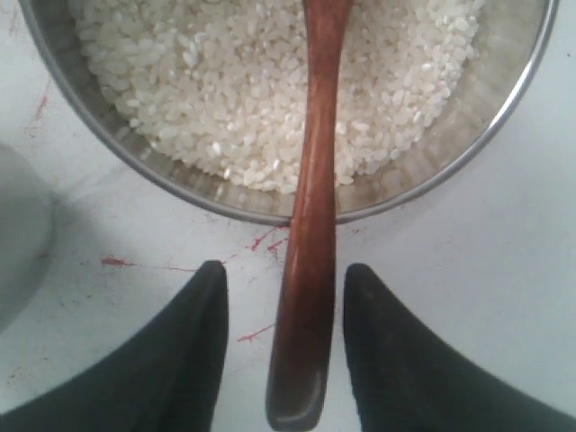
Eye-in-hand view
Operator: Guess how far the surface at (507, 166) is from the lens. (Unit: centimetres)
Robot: Roughly 20.5cm
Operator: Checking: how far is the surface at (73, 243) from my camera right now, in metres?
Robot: Roughly 0.170m
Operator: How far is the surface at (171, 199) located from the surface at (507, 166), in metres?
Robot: Roughly 0.150m
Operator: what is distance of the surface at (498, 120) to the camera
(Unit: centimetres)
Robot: Roughly 12.4cm
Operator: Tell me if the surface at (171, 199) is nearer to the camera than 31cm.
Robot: Yep
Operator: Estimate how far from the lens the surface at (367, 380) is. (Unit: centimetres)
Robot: Roughly 10.5cm
